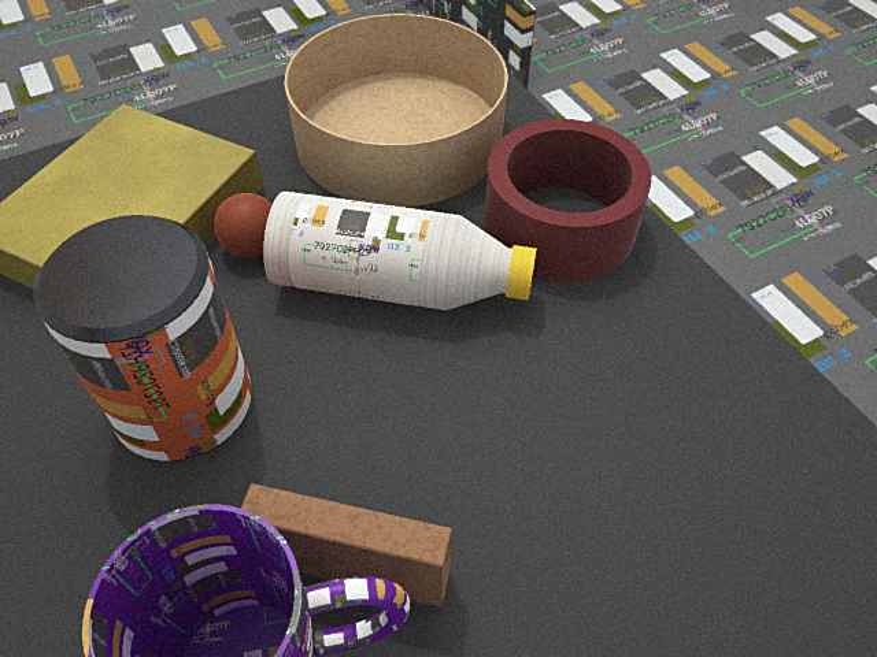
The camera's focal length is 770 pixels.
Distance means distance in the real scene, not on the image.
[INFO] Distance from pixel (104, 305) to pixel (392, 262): 0.156 metres
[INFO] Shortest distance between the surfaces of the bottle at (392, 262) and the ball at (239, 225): 0.007 metres
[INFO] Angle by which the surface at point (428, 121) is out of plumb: 90 degrees
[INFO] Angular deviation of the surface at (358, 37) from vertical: 0 degrees
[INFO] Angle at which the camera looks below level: 52 degrees
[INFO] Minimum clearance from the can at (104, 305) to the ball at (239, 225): 0.062 metres
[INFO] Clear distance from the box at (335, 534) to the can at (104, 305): 0.055 metres
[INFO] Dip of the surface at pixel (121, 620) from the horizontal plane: 87 degrees
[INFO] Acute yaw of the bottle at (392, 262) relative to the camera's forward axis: 79 degrees
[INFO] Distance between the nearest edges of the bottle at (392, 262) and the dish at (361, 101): 0.038 metres
